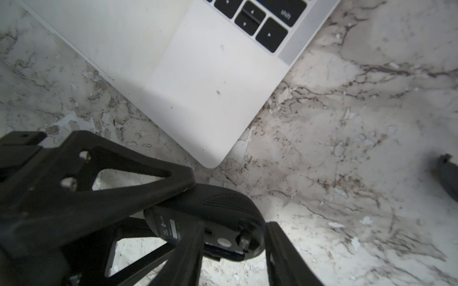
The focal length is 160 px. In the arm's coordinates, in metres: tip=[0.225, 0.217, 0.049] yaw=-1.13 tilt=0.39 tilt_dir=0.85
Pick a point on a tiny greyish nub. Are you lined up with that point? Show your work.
Tiny greyish nub: at (244, 241)
Where the gripper would land: (233, 224)
Offset right in the picture ≈ 0.007 m
Offset up in the picture ≈ -0.010 m
Picture right, in the arm's axes = (cos(yaw), sin(yaw)) = (cos(-1.13), sin(-1.13)) = (0.427, -0.904)
Picture up, in the arm's axes = (-sin(yaw), cos(yaw)) = (0.904, 0.427)
Move = offset right * picture right + offset up * picture up = 0.007 * (0.427, -0.904) + (-0.010) * (0.904, 0.427) = (-0.006, -0.011) m
Target = tip + move = (0.225, 0.217) + (-0.006, -0.011) = (0.219, 0.206) m
Distance to move = sqrt((-0.006)^2 + (-0.011)^2) = 0.013 m
Lined up (within 0.02 m)? 0.013 < 0.02, so yes
